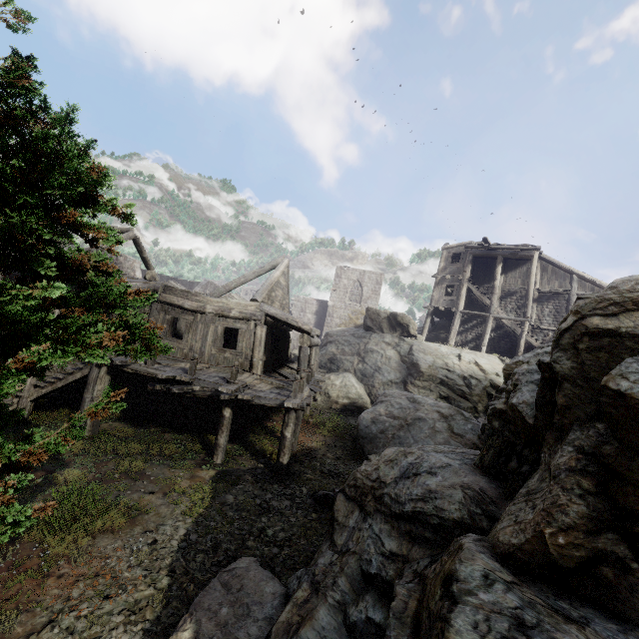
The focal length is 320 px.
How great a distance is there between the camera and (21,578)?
5.40 metres

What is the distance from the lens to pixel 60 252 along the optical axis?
4.32 metres

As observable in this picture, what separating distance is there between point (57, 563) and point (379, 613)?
592cm

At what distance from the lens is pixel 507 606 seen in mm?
2477

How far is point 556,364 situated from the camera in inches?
155

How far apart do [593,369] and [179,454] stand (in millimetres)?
11162

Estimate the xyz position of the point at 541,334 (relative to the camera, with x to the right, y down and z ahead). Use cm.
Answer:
(1693, 118, 2434)

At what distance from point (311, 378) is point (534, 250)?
64.9 ft

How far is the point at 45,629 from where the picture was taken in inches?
187

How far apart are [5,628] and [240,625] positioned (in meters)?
3.40

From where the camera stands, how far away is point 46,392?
446 inches

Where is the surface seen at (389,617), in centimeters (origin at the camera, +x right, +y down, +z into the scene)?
(79, 334, 358)

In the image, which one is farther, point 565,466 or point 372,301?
point 372,301

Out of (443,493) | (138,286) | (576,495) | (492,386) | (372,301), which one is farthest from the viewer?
(372,301)

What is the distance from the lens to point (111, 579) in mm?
5750

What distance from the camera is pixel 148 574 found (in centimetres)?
598

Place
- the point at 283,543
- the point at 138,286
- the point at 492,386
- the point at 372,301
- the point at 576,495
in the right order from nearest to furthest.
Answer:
the point at 576,495 → the point at 283,543 → the point at 138,286 → the point at 492,386 → the point at 372,301

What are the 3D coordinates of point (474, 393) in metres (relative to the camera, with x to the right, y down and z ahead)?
(9.49, 4.55, 19.53)

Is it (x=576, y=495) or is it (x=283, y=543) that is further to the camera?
(x=283, y=543)

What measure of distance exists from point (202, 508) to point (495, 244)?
1002 inches

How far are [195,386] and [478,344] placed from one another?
23.5 m

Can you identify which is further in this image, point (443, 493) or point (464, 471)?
point (464, 471)

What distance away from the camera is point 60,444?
14.1 ft
